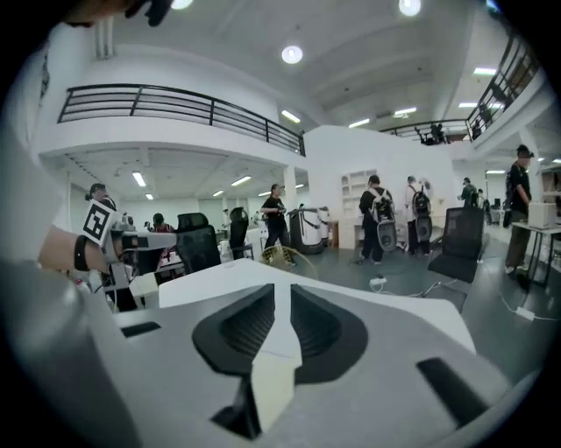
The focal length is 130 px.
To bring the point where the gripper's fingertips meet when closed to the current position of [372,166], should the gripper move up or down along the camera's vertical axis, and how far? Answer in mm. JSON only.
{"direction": "up", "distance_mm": 1380}

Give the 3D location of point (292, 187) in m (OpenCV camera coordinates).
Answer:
(0.318, -0.911, 3.767)

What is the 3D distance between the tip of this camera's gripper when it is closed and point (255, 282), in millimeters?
590

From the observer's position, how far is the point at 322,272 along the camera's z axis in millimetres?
2198

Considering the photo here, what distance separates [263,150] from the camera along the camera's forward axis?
3027 mm

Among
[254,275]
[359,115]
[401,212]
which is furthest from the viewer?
[359,115]

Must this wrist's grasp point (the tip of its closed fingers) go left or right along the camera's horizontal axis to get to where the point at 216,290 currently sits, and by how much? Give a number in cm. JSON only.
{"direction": "left", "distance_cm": 29.7}

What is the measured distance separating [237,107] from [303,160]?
8.419ft

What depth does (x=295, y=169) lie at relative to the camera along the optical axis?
13.342 feet

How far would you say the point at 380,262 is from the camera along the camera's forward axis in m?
2.095

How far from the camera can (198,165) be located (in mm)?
3191

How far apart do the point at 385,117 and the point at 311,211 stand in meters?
7.293

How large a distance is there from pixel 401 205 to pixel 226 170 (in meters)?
4.974

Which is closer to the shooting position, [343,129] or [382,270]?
[382,270]

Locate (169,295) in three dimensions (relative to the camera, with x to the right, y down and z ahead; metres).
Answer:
(-0.539, 0.370, 0.467)

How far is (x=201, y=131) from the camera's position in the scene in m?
1.968

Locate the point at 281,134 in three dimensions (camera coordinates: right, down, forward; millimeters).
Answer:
(13, -2852, 3990)

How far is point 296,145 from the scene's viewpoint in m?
4.355

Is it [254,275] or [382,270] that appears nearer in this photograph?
[254,275]

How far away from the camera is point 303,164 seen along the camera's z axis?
4.191 meters

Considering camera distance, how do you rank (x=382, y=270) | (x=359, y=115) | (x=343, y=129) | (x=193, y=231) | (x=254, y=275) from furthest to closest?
(x=359, y=115)
(x=343, y=129)
(x=382, y=270)
(x=193, y=231)
(x=254, y=275)

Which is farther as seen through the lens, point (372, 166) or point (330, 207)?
point (330, 207)

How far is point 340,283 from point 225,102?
438.6 cm

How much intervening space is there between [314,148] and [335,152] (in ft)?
2.650

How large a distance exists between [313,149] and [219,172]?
3.203 m

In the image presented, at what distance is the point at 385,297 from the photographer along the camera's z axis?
0.359 metres

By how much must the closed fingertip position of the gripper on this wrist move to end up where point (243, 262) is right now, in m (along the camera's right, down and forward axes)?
(-0.262, 0.259, 0.775)
